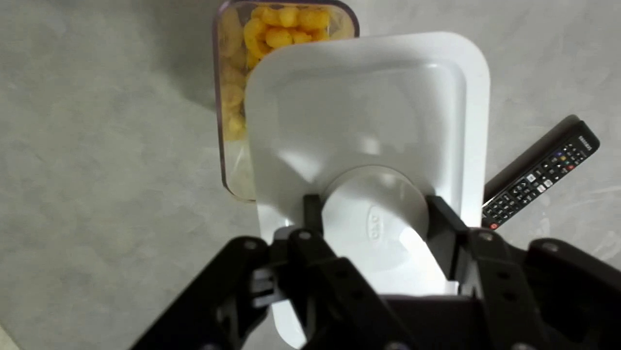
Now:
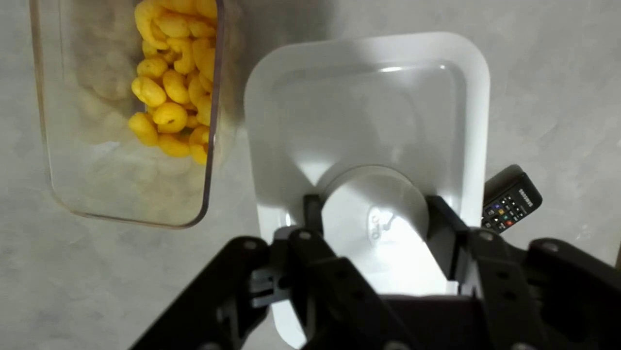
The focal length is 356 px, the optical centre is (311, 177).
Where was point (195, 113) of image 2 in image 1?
hidden
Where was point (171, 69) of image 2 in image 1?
hidden
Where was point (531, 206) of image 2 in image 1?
[590, 150]
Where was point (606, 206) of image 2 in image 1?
out of view
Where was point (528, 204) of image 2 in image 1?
[587, 149]
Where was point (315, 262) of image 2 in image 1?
on the gripper
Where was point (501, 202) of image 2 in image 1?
[563, 149]
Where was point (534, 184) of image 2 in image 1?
[592, 130]
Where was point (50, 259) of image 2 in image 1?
[174, 247]
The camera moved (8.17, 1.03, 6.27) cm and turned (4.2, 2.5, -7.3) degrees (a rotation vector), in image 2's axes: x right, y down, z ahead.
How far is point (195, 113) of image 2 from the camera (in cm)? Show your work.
Match in image 1: hidden, so can't triangulate
Depth ≈ 34.5 cm
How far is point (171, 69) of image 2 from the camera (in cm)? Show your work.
Match in image 1: hidden, so can't triangulate
Depth ≈ 32.7 cm
